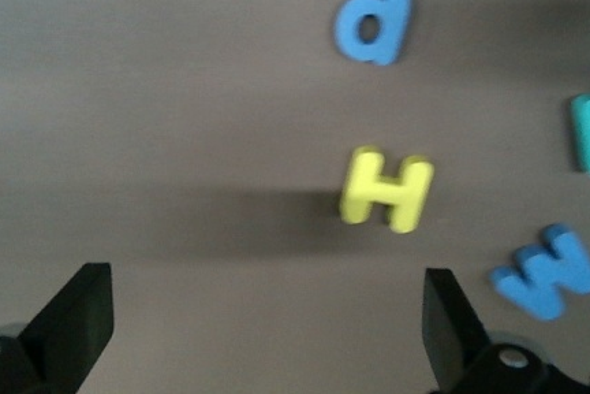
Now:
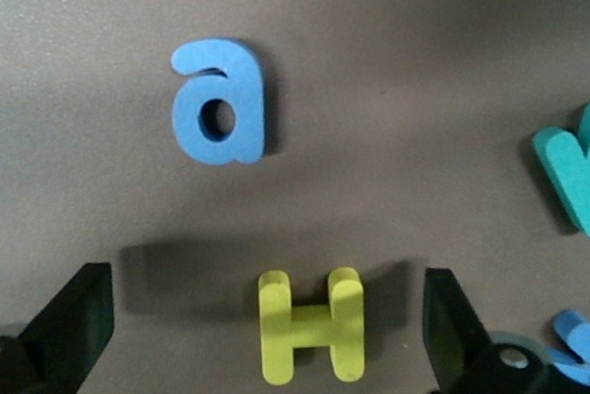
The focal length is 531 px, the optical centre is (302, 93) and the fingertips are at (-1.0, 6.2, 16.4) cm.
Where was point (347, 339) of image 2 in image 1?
[411, 204]
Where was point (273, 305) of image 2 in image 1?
[364, 168]
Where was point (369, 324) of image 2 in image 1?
[429, 199]
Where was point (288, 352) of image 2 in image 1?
[364, 203]
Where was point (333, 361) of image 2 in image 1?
[395, 217]
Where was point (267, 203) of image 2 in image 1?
[381, 96]
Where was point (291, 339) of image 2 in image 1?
[370, 195]
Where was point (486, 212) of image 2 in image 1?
[526, 143]
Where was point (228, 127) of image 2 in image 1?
[373, 37]
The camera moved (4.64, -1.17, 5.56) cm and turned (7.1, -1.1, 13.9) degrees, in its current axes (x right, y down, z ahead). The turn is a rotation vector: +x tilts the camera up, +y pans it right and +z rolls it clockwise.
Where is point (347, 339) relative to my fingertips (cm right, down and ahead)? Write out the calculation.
Same point in image 1: (411, 204)
Lens distortion: small
Without the rotation = (411, 204) rotated by (-7.1, 1.1, -13.9) degrees = (458, 243)
Disparity in x = 458 − 347 = 111 px
Pixels from centre = 458 − 302 = 156 px
Depth = (focal length × move right − pixels from centre × move ahead) / disparity = (531 × 4.64 − 156 × 5.56) / 111 = (2463.84 − 867.36) / 111 = 1596.48 / 111 = 14.4 cm
Right of the camera = (x − centre x) × depth / focal length = (347 − 302) × 14.4 / 531 = 1.2 cm
Down from the camera = (y − centre y) × depth / focal length = (339 − 93) × 14.4 / 531 = 6.7 cm
From the fingertips = (right, down, depth) − fingertips = (1.2, 6.7, 14.4) − (-1.0, 6.2, 16.4) = (2.2, 0.5, -2.0) cm
Between the fingers? maybe
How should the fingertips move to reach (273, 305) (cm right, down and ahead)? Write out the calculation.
Same point in image 1: (364, 168)
Lens distortion: small
Without the rotation = (364, 168) rotated by (-7.1, 1.1, -13.9) degrees = (401, 217)
Disparity in x = 401 − 273 = 128 px
Pixels from centre = 401 − 302 = 99 px
Depth = (focal length × move right − pixels from centre × move ahead) / disparity = (531 × 4.64 − 99 × 5.56) / 128 = (2463.84 − 550.44) / 128 = 1913.4 / 128 = 14.9 cm
Right of the camera = (x − centre x) × depth / focal length = (273 − 302) × 14.9 / 531 = -0.8 cm
Down from the camera = (y − centre y) × depth / focal length = (305 − 93) × 14.9 / 531 = 5.9 cm
From the fingertips = (right, down, depth) − fingertips = (-0.8, 5.9, 14.9) − (-1.0, 6.2, 16.4) = (0.2, -0.3, -1.5) cm
Between the fingers? yes
